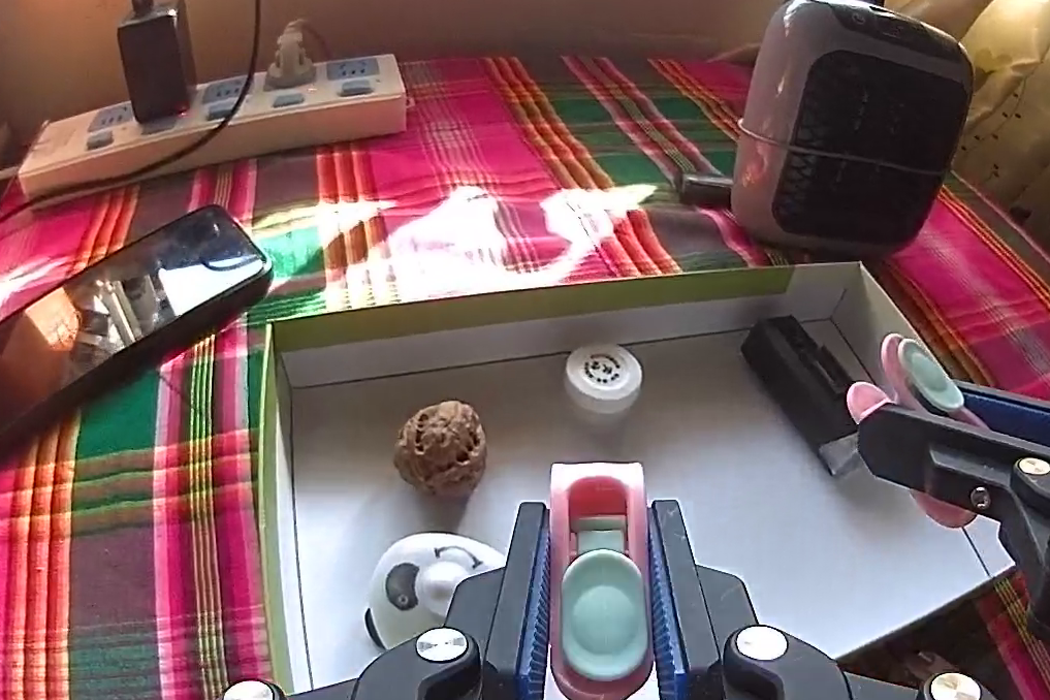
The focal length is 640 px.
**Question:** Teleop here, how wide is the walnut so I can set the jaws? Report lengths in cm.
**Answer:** Around 2.8 cm.

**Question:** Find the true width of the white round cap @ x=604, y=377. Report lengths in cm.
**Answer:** Around 2.7 cm.

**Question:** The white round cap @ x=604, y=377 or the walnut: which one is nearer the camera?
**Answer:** The walnut.

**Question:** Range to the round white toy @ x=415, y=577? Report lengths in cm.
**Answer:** Around 15.6 cm.

